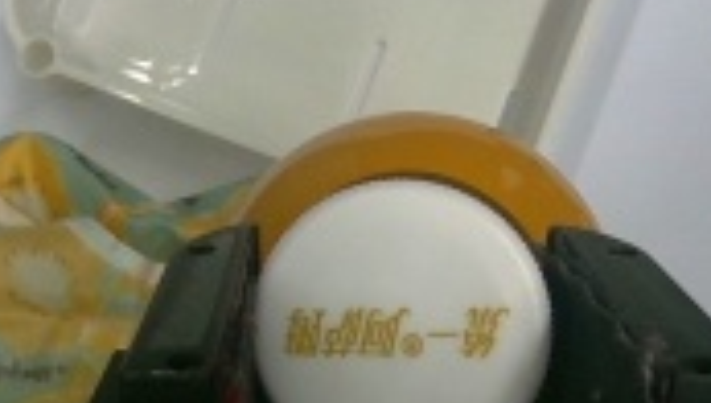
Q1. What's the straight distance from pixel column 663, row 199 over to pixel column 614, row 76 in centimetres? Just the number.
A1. 5.1

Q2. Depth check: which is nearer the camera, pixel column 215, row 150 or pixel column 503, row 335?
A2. pixel column 503, row 335

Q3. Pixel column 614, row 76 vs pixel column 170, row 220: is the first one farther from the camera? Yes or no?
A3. Yes.

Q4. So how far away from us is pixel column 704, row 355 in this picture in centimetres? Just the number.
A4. 7.7

